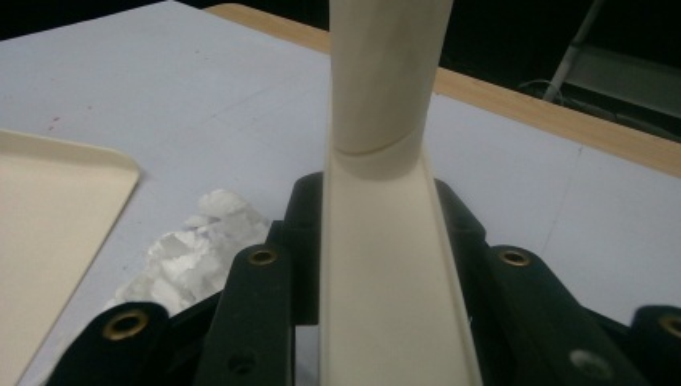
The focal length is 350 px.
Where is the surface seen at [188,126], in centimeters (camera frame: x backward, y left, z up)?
(-25.8, 11.2, 4.9)

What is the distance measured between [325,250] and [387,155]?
0.105 feet

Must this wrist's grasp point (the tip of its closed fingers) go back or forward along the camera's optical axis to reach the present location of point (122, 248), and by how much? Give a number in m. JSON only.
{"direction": "forward", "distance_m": 0.065}

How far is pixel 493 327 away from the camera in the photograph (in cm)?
6.5

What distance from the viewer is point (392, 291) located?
7.0 centimetres

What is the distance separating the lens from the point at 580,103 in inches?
54.79

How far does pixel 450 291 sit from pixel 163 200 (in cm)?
18.3

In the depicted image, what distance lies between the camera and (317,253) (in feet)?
0.264

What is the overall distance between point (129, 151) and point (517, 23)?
63.03 inches

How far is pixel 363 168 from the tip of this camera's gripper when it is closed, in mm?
23

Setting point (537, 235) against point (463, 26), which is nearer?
point (537, 235)

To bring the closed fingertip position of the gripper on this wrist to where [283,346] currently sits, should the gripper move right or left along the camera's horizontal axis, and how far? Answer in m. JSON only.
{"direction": "left", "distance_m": 0.017}

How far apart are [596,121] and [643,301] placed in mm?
216

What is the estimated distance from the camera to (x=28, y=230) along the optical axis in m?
0.182

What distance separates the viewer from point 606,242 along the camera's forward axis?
195 mm

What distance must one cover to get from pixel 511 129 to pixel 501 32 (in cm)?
146.7

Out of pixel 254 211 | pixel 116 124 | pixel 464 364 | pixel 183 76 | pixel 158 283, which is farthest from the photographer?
pixel 183 76

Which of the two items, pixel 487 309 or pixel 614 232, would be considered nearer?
pixel 487 309

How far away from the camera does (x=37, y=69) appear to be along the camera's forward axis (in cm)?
31.1

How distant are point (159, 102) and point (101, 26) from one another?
203mm

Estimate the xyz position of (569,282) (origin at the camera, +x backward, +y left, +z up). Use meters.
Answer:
(-0.175, -0.116, -0.045)

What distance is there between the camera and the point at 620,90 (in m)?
1.271

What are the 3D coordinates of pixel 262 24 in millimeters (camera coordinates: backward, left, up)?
(-460, 102, 222)

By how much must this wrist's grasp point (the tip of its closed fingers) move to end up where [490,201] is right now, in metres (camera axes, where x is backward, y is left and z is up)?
(-0.102, -0.084, 0.001)

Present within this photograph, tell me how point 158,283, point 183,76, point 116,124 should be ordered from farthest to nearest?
point 183,76 > point 116,124 > point 158,283

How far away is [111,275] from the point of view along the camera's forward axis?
0.543 ft

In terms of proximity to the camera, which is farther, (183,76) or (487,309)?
(183,76)
